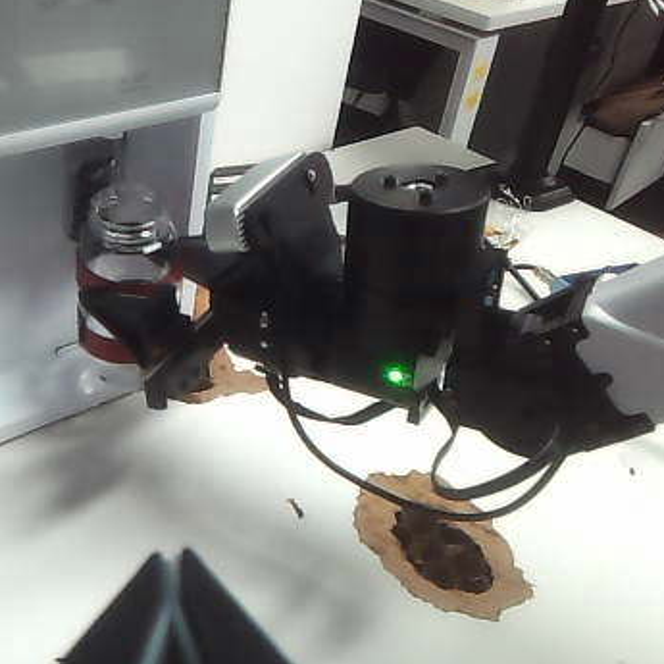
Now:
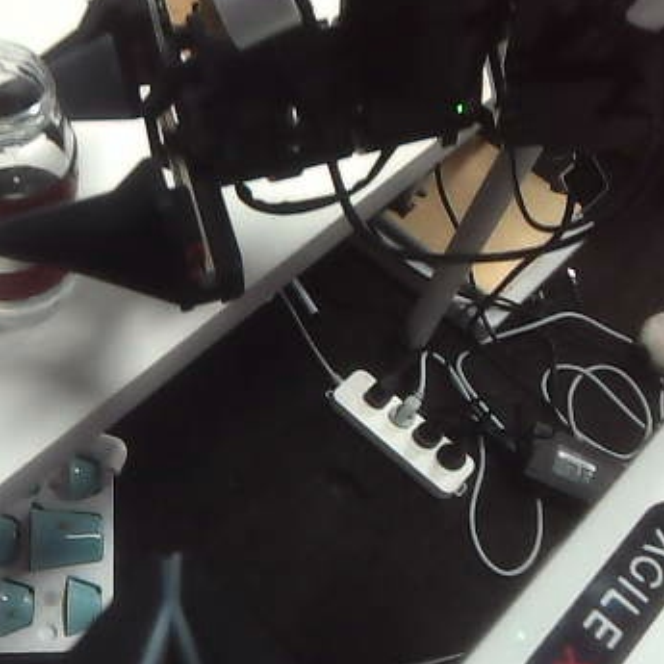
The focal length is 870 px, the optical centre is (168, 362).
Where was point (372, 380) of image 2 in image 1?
out of view
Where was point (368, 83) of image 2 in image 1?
moved
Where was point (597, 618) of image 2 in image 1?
out of view
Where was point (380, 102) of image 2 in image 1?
moved
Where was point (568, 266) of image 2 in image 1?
out of view
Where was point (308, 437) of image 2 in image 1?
out of view
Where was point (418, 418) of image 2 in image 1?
out of view
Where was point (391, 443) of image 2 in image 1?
out of view
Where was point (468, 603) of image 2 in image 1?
out of view
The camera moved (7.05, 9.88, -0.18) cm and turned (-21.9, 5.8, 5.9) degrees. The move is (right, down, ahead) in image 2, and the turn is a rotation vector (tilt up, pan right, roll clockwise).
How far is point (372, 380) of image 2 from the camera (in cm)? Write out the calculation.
Same point in image 1: out of view, so can't triangulate
Estimated depth ≈ 125.4 cm
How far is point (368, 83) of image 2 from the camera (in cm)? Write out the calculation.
Same point in image 1: it moved, so can't triangulate
Estimated depth ≈ 32.2 cm
